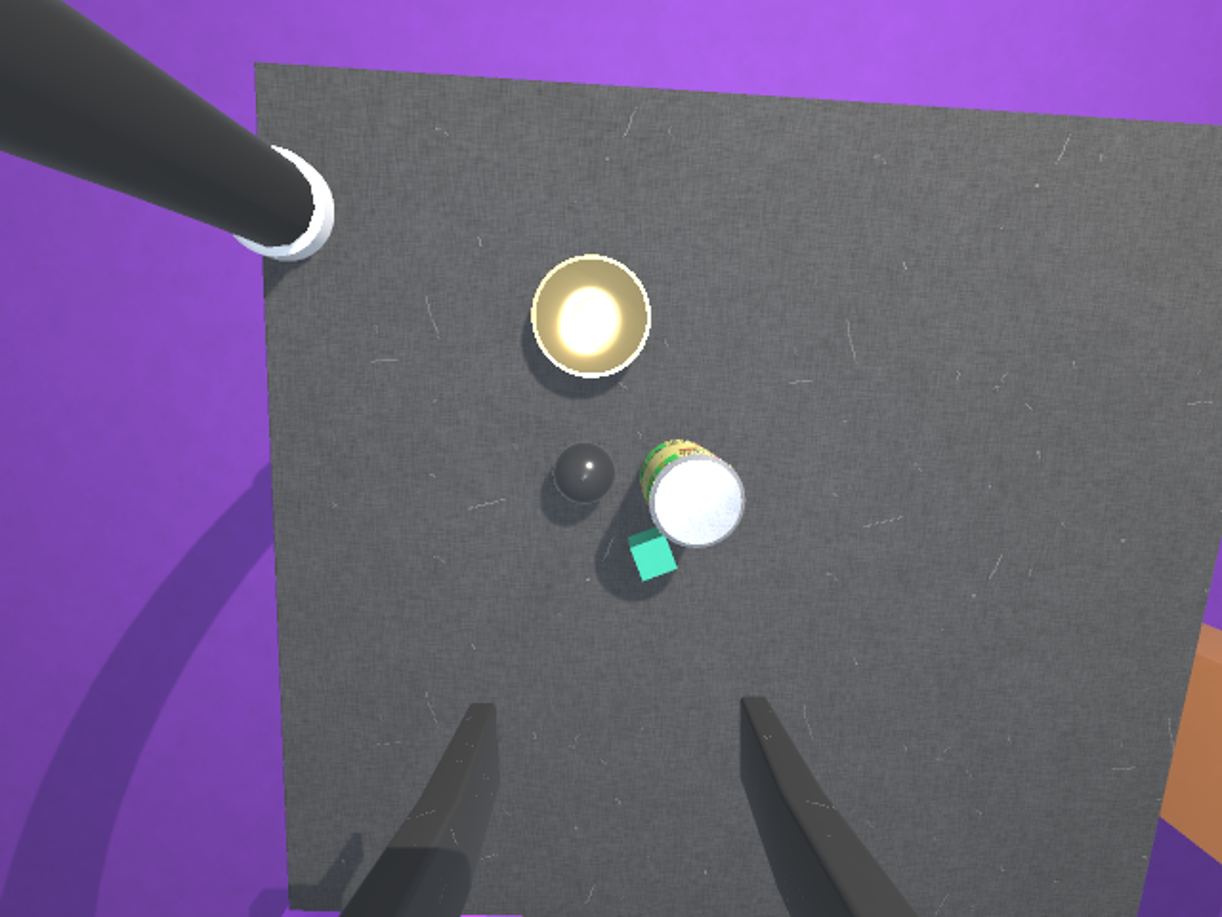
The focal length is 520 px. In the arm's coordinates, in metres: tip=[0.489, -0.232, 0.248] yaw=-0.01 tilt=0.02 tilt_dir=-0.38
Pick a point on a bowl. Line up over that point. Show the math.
Bowl: at (590, 316)
Going straight down, the gripper lands at: (606, 484)
Gap right in the image ≈ -0.008 m
Gap up in the image ≈ 0.150 m
Image right, in the arm's axes = (cos(yaw), sin(yaw)) = (cos(-0.01), sin(-0.01)) = (1.000, -0.010)
Image up, in the arm's axes = (-sin(yaw), cos(yaw)) = (0.010, 1.000)
Move = gap right · image right + gap up · image up = -0.008 · (1.000, -0.010) + 0.150 · (0.010, 1.000) = (-0.007, 0.150) m
New position = tip + move = (0.489, -0.232) + (-0.007, 0.150) = (0.482, -0.082) m
Length of the move = √((-0.007)² + 0.150²) = 0.150 m
Lined up before the move (within 0.02 m)? 0.150 ≥ 0.02, so no
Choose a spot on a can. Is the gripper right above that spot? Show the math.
Can: at (692, 493)
Going straight down, the gripper lands at: (606, 484)
Gap right in the image ≈ 0.065 m
Gap up in the image ≈ 0.004 m
Image right, in the arm's axes = (cos(yaw), sin(yaw)) = (cos(-0.01), sin(-0.01)) = (1.000, -0.010)
Image up, in the arm's axes = (-sin(yaw), cos(yaw)) = (0.010, 1.000)
Move = gap right · image right + gap up · image up = 0.065 · (1.000, -0.010) + 0.004 · (0.010, 1.000) = (0.065, 0.003) m
New position = tip + move = (0.489, -0.232) + (0.065, 0.003) = (0.554, -0.229) m
Length of the move = √(0.065² + 0.003²) = 0.065 m
Lined up (within 0.02 m)? 0.065 ≥ 0.02, so no
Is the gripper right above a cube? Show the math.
Cube: at (652, 553)
Going straight down, the gripper lands at: (606, 484)
Gap right in the image ≈ 0.041 m
Gap up in the image ≈ -0.068 m
Image right, in the arm's axes = (cos(yaw), sin(yaw)) = (cos(-0.01), sin(-0.01)) = (1.000, -0.010)
Image up, in the arm's axes = (-sin(yaw), cos(yaw)) = (0.010, 1.000)
Move = gap right · image right + gap up · image up = 0.041 · (1.000, -0.010) + (-0.068) · (0.010, 1.000) = (0.040, -0.068) m
New position = tip + move = (0.489, -0.232) + (0.040, -0.068) = (0.529, -0.300) m
Length of the move = √(0.040² + (-0.068)²) = 0.079 m
Lined up (within 0.02 m)? 0.079 ≥ 0.02, so no
